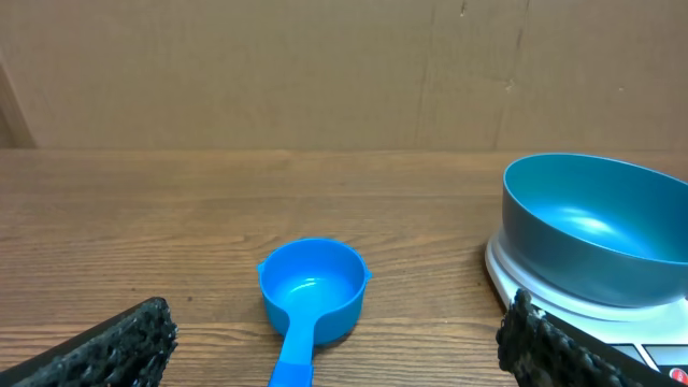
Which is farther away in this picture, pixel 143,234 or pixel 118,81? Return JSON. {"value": "pixel 118,81"}
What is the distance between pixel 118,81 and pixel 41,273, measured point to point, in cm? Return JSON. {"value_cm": 34.7}
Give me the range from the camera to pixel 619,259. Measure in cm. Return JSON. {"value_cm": 22.8}
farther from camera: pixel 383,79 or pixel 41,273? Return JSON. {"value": "pixel 383,79"}
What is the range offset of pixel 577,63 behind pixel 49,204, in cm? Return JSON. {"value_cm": 11.9}
